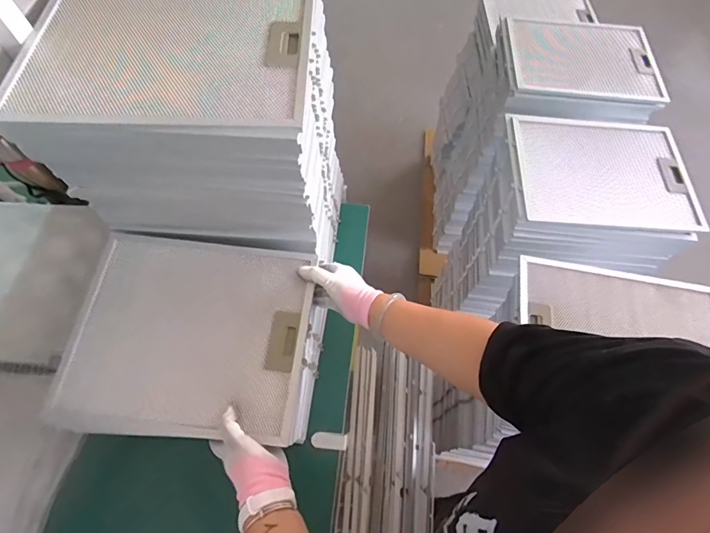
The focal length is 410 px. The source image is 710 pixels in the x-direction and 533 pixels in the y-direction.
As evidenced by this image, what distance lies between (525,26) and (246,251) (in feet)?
2.735

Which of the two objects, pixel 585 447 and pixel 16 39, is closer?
pixel 585 447

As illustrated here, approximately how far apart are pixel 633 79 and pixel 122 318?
3.714 ft

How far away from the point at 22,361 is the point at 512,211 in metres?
0.885

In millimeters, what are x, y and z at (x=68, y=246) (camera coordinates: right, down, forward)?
(-530, -39, 773)

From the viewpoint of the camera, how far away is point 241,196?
0.566 m

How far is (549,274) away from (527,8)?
3.138 feet

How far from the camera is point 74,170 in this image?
1.761ft

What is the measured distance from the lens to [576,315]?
0.653 metres

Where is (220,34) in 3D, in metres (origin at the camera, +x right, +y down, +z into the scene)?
(-0.169, -0.294, 0.507)

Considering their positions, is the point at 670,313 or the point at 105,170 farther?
the point at 670,313

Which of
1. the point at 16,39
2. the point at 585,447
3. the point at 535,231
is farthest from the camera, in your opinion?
the point at 535,231

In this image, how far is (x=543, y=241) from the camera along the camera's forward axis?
77.8cm

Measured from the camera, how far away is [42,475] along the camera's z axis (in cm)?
67.2

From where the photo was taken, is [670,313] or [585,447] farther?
[670,313]

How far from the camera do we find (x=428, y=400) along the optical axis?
2.969 ft

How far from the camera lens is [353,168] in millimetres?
1873

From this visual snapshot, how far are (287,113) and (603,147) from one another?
0.678 m

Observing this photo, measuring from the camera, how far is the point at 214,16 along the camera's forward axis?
51.9cm

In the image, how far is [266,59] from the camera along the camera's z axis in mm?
483

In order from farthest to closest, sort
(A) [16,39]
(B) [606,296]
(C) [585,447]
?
1. (B) [606,296]
2. (A) [16,39]
3. (C) [585,447]

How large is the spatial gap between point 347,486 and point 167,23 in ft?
2.846

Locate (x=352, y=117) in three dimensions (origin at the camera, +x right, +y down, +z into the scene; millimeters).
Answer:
(-11, -667, 1789)
